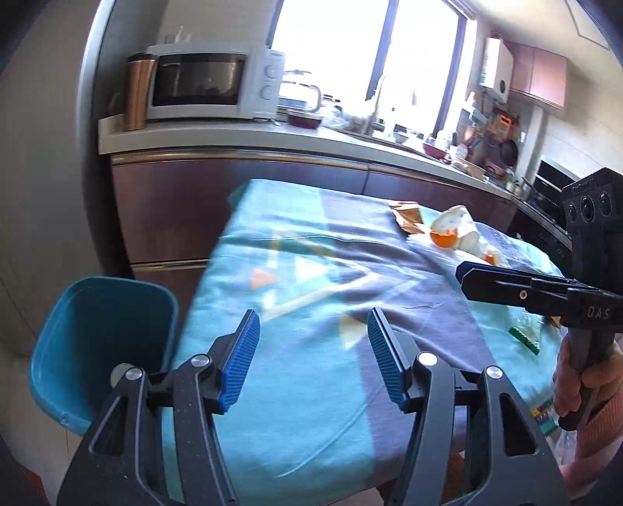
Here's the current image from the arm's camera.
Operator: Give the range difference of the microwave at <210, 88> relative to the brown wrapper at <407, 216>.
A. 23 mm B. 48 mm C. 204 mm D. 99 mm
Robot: D. 99 mm
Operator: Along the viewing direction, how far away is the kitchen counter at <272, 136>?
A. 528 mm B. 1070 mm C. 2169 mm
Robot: A. 528 mm
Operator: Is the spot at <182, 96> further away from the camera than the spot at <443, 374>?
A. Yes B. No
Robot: A. Yes
